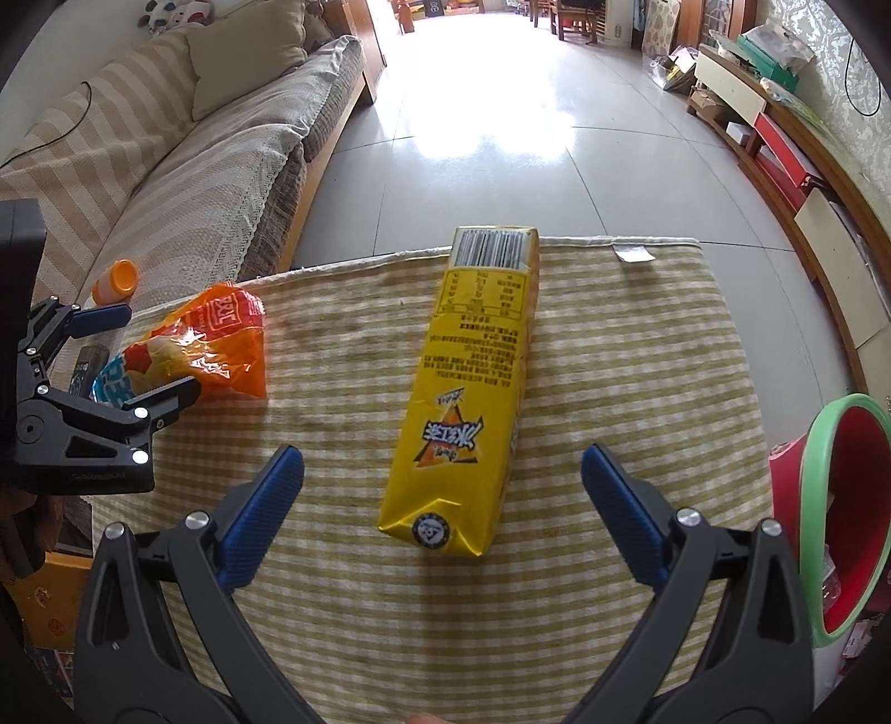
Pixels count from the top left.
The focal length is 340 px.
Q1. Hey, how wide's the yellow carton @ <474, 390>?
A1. 3.9 cm or so.

